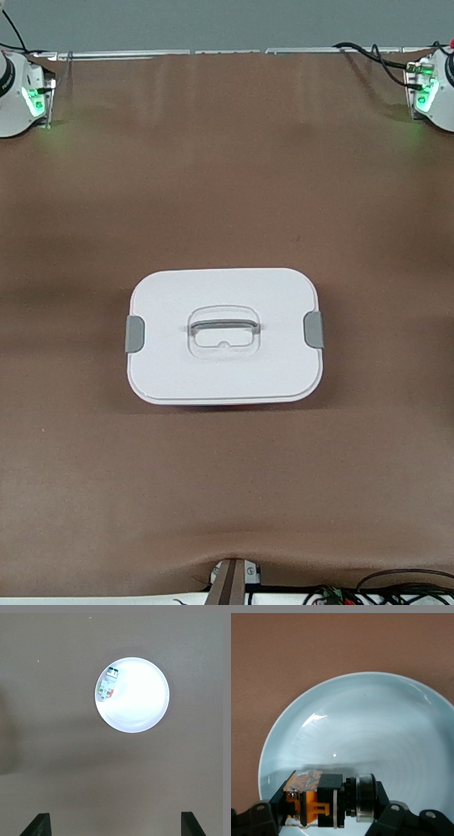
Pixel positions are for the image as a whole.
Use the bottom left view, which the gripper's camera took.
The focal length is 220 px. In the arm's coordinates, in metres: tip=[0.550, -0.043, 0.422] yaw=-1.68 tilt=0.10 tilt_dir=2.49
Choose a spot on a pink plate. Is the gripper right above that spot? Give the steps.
Pink plate: pixel (140, 707)
Spot straight below the gripper: (133, 726)
Gap right in the picture ≈ 0.020 m
Gap up in the picture ≈ 0.047 m
Picture right, in the arm's axes = (cos(yaw), sin(yaw)) = (cos(-1.68), sin(-1.68)) = (-0.109, -0.994)
Picture up, in the arm's axes = (-sin(yaw), cos(yaw)) = (0.994, -0.109)
Move = gap right × picture right + gap up × picture up = 0.020 × (-0.109, -0.994) + 0.047 × (0.994, -0.109) = (0.045, -0.025) m
Goal = tip + move = (0.550, -0.043) + (0.045, -0.025) = (0.595, -0.068) m
Length of the move = √(0.045² + (-0.025)²) = 0.051 m
Lined up (within 0.02 m)? 0.051 ≥ 0.02, so no
